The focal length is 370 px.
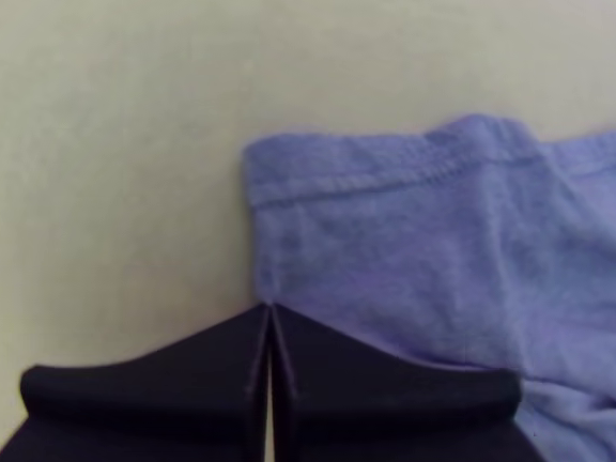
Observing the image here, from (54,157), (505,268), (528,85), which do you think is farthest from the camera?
(528,85)

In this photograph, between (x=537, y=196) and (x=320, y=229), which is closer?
(x=320, y=229)

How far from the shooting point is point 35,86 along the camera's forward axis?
0.106 meters

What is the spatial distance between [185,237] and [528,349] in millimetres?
145

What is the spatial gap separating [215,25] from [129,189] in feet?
0.238

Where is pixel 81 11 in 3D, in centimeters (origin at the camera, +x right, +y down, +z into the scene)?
(-9.2, -9.2, 11.2)

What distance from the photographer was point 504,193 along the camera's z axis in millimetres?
136

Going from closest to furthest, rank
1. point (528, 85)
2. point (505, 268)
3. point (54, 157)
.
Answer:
point (54, 157) < point (505, 268) < point (528, 85)

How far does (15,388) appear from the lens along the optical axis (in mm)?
94

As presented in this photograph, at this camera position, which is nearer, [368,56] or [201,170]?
[201,170]

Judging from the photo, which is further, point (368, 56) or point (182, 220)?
point (368, 56)

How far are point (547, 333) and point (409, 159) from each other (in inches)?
4.04

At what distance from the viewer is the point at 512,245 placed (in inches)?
5.39

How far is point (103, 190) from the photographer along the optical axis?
11.0cm

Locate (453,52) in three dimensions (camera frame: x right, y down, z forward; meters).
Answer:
(0.071, -0.083, 0.151)

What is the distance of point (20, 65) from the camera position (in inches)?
4.10

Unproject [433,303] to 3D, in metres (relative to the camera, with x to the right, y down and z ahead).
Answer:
(0.044, 0.025, 0.123)

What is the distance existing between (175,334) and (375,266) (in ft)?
0.226

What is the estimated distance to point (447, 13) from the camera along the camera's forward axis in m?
0.153

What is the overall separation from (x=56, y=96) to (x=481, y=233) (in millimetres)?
170

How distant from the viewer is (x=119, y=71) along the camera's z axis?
114 mm

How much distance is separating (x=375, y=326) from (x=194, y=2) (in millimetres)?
141

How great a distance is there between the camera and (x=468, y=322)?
12.5 centimetres
